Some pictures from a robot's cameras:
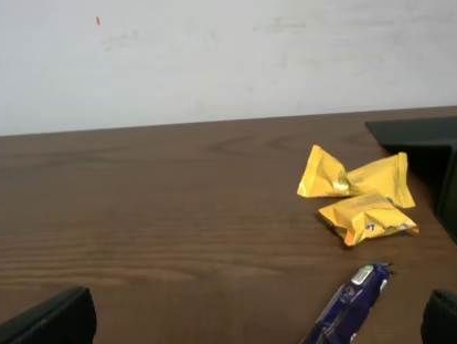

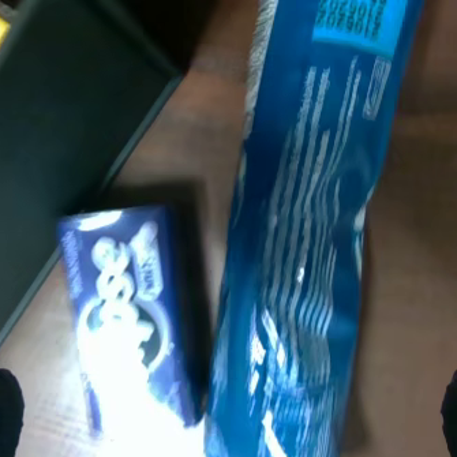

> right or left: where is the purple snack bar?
left
